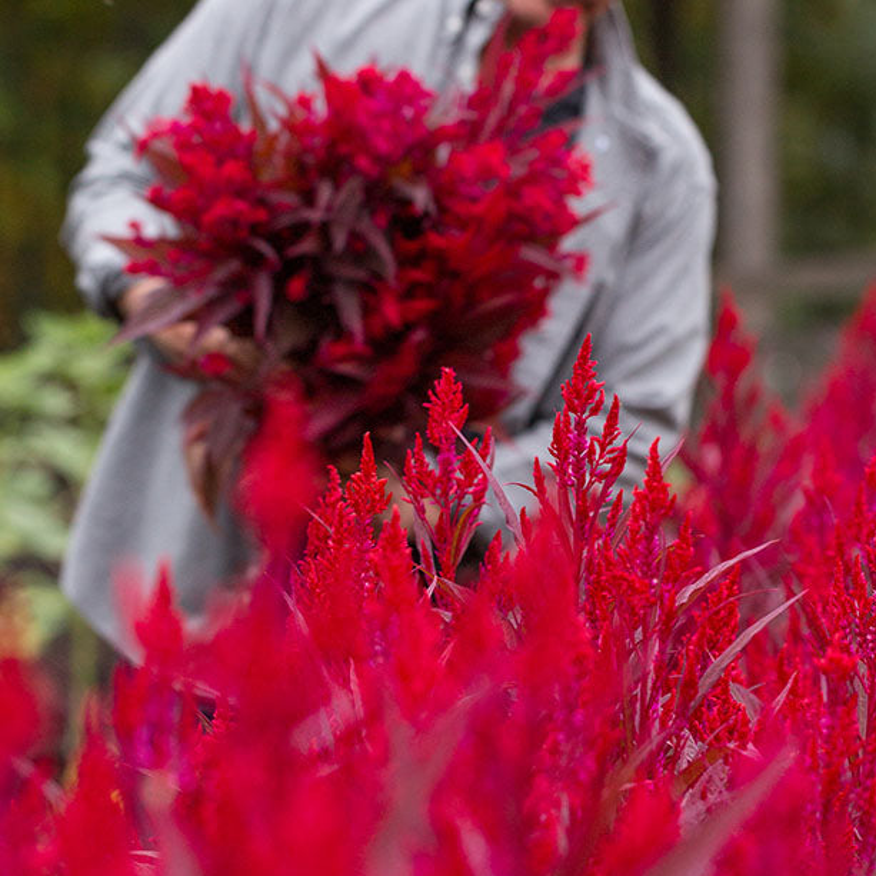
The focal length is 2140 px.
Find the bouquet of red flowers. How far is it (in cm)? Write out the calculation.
Pixel: (360, 243)
Edge pixels: (125, 337), (570, 136)
Span in pixels = √((570 - 125)² + (337 - 136)²) = 488 px
True span ≈ 36.0 cm
Depth = focal length × true span / span in pixels = 2140 × 36.0 / 488 = 157.9 cm
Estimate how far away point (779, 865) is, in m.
1.033
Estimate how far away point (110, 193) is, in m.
1.927
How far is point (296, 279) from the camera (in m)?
1.568
